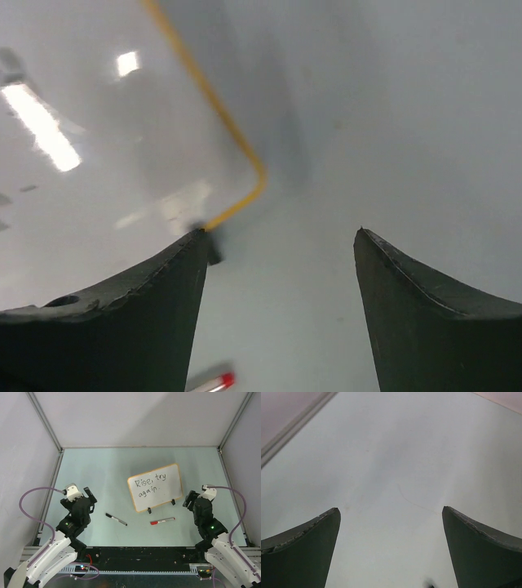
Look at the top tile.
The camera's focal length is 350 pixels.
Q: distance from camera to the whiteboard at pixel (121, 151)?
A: roughly 9.5 in
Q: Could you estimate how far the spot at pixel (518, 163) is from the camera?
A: roughly 10.2 in
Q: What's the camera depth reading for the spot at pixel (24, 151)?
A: roughly 9.0 in
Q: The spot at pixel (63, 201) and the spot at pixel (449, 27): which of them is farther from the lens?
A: the spot at pixel (449, 27)
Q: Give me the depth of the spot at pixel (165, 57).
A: roughly 8.9 in
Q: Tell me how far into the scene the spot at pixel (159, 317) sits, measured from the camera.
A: roughly 3.7 in
